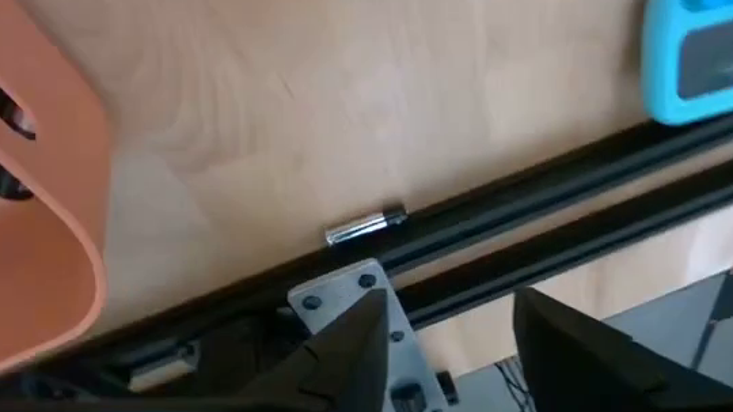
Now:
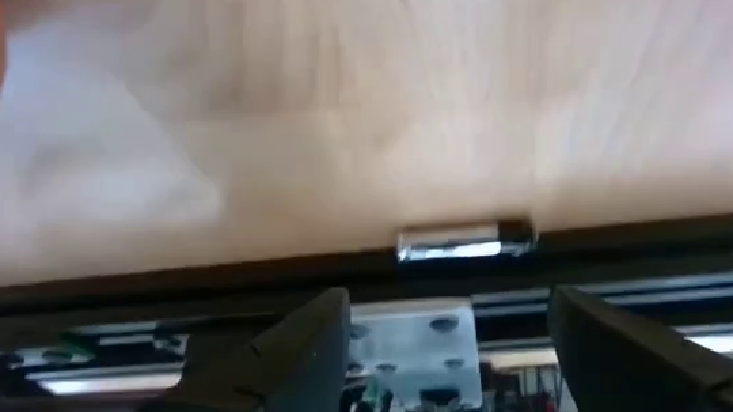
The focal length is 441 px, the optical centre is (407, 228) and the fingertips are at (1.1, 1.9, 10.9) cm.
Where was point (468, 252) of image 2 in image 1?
[369, 229]
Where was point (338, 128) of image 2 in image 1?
[272, 162]
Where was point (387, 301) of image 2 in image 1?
[328, 272]
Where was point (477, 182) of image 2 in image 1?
[358, 181]
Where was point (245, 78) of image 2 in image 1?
[220, 142]
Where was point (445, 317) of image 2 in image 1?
[366, 272]
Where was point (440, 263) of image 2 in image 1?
[354, 239]
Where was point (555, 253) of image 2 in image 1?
[420, 217]
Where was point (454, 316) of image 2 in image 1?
[370, 269]
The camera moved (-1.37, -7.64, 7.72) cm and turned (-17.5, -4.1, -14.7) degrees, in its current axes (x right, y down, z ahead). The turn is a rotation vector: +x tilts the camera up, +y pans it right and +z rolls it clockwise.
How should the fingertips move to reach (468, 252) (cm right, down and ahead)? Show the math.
In image 1: (369, 229)
Lens distortion: small
Corrected for the turn = (369, 229) rotated by (17.5, 4.1, 14.7) degrees = (418, 86)
Shift in y = 86 − 252 = -166 px
Pixels from centre = 86 − 228 = -142 px
Depth = (focal length × move down − pixels from centre × move ahead) ÷ shift = (441 × (-7.64) − (-142) × 7.72) ÷ (-166) = (-3369.24 − (-1096.24)) ÷ (-166) = -2273 ÷ (-166) = 13.7 cm
Right of the camera = (x − centre x) × depth ÷ focal length = (468 − 407) × 13.7 ÷ 441 = 1.9 cm
Down from the camera = (y − centre y) × depth ÷ focal length = (252 − 228) × 13.7 ÷ 441 = 0.7 cm
Offset = (right, down, depth) − fingertips = (1.9, 0.7, 13.7) − (1.1, 1.9, 10.9) = (0.8, -1.2, 2.8) cm
Between the fingers? no
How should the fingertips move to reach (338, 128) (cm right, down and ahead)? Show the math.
In image 1: (272, 162)
Lens distortion: small
Corrected for the turn = (272, 162) rotated by (17.5, 4.1, 14.7) degrees = (334, -16)
Shift in y = -16 − 128 = -144 px
Pixels from centre = -16 − 228 = -244 px
Depth = (focal length × move down − pixels from centre × move ahead) ÷ shift = (441 × (-7.64) − (-244) × 7.72) ÷ (-144) = (-3369.24 − (-1883.68)) ÷ (-144) = -1485.56 ÷ (-144) = 10.3 cm
Right of the camera = (x − centre x) × depth ÷ focal length = (338 − 407) × 10.3 ÷ 441 = -1.6 cm
Down from the camera = (y − centre y) × depth ÷ focal length = (128 − 228) × 10.3 ÷ 441 = -2.3 cm
Offset = (right, down, depth) − fingertips = (-1.6, -2.3, 10.3) − (1.1, 1.9, 10.9) = (-2.7, -4.2, -0.6) cm
Between the fingers? no
